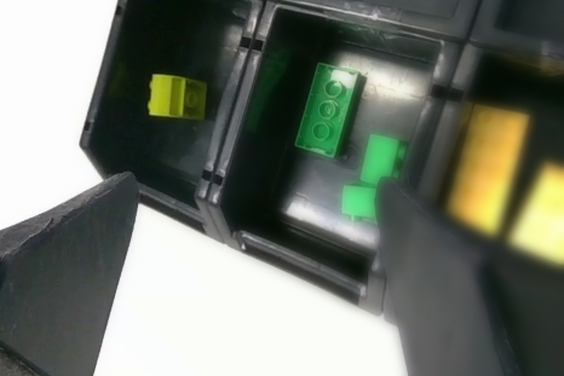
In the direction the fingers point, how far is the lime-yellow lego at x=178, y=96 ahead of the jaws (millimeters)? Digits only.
175

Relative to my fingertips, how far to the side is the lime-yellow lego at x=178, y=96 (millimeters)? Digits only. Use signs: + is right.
-68

